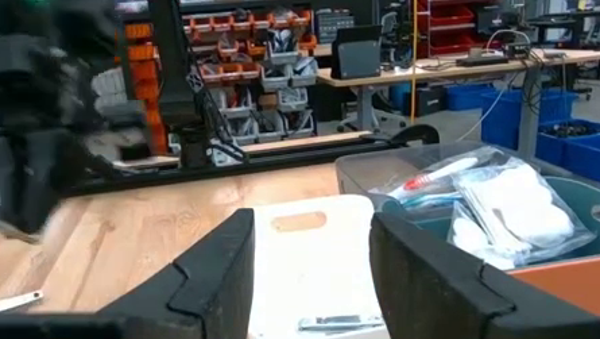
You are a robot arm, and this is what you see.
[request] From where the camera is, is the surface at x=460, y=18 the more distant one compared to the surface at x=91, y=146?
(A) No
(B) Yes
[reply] (B) Yes
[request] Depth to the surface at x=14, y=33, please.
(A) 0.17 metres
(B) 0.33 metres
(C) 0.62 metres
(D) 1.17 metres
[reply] (B) 0.33 metres
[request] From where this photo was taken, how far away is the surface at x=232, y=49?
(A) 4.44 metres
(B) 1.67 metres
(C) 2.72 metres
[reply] (C) 2.72 metres
